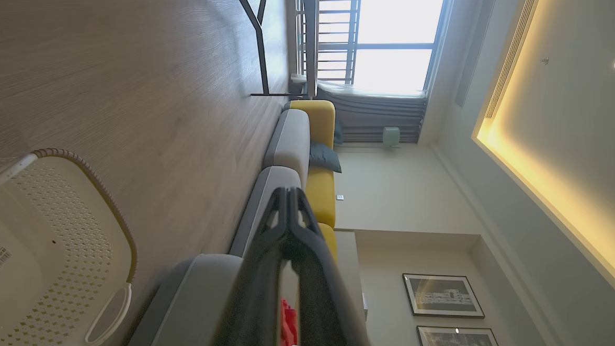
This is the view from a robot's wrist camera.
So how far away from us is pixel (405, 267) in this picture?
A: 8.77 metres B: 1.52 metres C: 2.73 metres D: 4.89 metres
C
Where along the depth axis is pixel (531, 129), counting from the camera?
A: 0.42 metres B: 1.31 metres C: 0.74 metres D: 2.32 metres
D
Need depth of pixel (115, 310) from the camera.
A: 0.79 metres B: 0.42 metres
B
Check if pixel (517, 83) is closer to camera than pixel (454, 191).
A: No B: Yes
B
